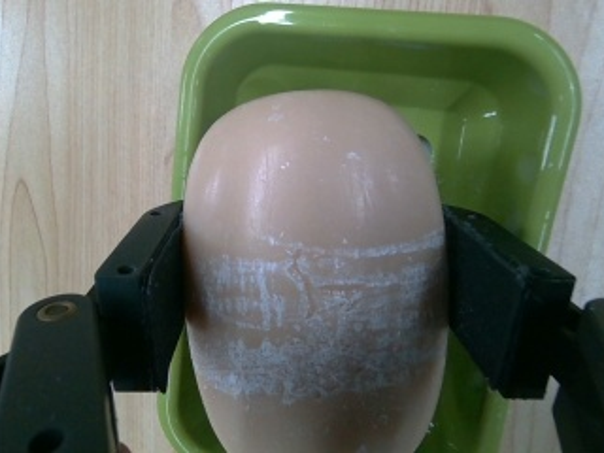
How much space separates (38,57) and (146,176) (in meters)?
0.06

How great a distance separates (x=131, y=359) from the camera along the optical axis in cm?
6.6

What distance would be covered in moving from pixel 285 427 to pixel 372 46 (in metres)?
0.08

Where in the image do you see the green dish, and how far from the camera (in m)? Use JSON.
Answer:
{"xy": [533, 104], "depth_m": 0.097}

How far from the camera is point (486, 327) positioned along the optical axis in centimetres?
7.4

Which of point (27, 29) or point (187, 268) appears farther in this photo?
point (27, 29)

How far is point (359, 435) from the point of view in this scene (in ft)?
0.25

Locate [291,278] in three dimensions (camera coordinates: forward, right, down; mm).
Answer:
(68, -2, 9)

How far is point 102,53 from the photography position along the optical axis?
0.436 ft

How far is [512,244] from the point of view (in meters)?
0.07

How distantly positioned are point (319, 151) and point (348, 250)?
1.7 centimetres

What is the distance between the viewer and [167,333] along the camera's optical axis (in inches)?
2.83

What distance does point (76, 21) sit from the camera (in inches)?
5.18

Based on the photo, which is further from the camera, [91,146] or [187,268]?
[91,146]

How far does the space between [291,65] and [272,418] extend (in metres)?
0.09

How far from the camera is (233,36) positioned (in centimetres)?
9.4

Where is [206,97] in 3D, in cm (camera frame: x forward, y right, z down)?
(9.9, -2.4, -3.2)

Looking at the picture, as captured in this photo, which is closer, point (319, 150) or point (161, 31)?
point (319, 150)
